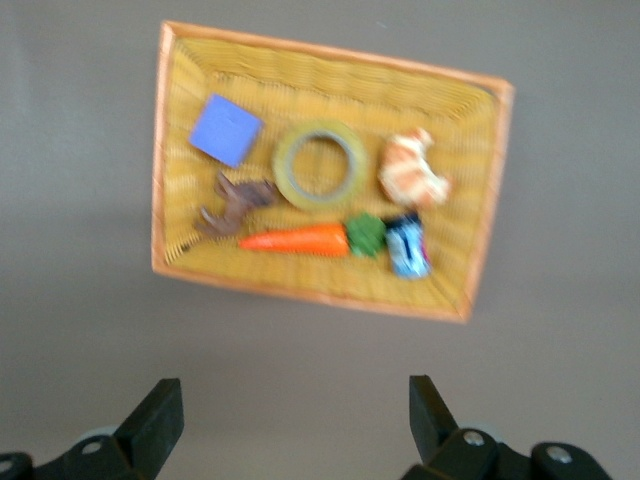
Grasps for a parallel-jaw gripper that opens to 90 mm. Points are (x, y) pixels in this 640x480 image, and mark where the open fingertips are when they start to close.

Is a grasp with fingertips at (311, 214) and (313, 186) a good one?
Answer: Yes

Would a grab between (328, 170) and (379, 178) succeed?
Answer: No

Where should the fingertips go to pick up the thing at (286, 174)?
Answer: [[304, 111], [315, 153]]

